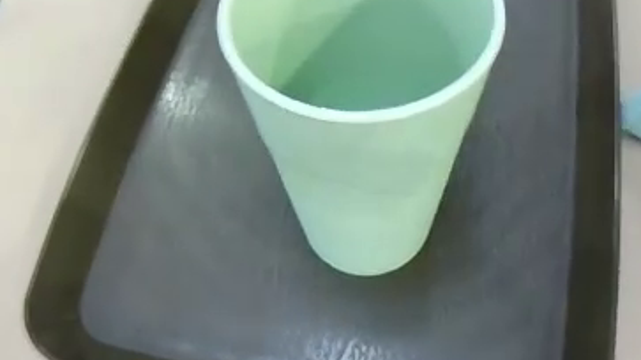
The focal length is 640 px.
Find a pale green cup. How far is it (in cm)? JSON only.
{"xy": [361, 22], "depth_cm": 23.6}
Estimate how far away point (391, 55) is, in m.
0.25
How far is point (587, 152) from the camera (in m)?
0.34
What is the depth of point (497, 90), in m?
0.36
